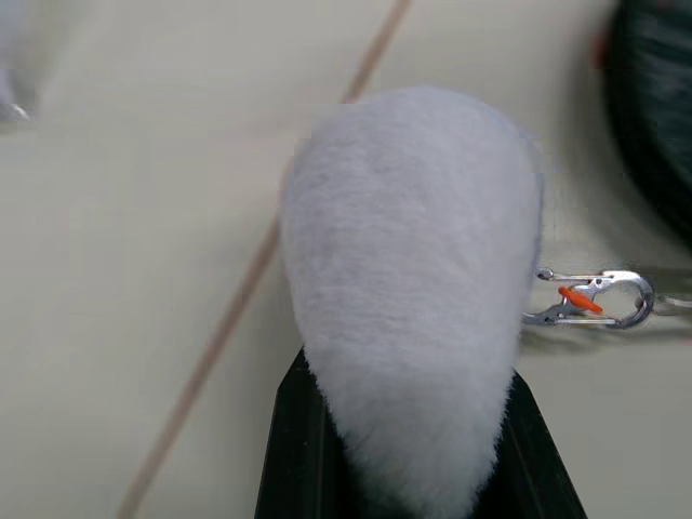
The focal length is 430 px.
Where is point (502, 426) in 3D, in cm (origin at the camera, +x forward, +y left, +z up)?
(6.2, -2.3, -2.4)

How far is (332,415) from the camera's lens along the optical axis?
0.061 m

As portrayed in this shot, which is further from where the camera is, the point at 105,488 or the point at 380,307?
the point at 105,488

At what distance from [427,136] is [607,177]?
88 millimetres

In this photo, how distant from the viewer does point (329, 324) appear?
60 mm

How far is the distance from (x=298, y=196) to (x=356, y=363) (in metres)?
0.031

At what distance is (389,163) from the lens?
0.065 m

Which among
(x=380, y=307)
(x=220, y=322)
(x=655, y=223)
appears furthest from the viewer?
(x=220, y=322)

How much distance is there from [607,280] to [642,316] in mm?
12

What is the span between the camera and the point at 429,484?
5.7 cm

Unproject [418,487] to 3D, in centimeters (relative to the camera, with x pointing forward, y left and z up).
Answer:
(5.7, -1.0, -3.0)

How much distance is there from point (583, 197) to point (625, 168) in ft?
0.046

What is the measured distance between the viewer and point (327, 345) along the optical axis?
60 millimetres

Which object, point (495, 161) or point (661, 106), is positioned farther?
point (661, 106)

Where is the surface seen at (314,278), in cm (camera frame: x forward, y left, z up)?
(6.4, 0.5, -0.2)

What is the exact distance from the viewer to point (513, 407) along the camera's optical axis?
0.213ft

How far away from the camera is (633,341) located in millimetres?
107

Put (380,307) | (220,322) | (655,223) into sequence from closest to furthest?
(380,307)
(655,223)
(220,322)

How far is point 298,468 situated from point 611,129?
0.433 ft

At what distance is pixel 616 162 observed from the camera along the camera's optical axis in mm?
125

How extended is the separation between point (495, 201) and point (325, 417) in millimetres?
41

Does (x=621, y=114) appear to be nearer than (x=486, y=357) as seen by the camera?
No

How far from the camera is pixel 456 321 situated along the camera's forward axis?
0.186ft
